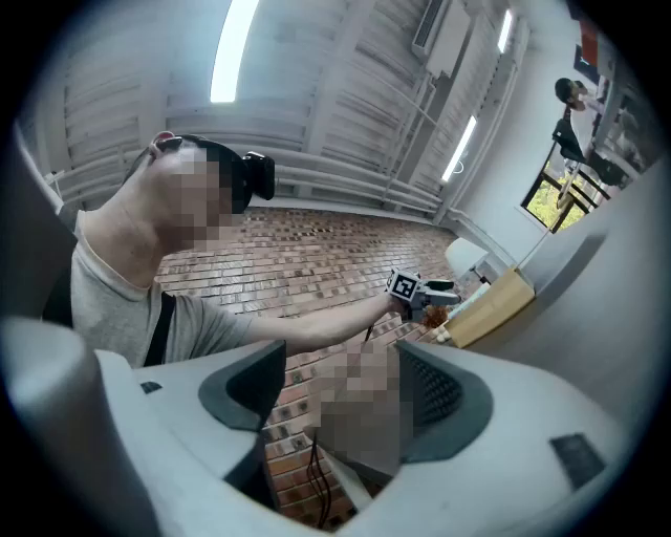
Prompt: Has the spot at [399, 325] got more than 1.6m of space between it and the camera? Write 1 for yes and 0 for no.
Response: 0

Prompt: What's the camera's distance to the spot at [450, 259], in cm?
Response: 72.3cm.

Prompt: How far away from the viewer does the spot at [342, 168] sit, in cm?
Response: 164.4cm.

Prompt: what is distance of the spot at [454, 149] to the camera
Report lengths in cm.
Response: 215.2cm.

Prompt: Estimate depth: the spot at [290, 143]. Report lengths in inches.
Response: 58.0in.

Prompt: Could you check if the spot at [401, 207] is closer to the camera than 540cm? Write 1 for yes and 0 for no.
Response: 1

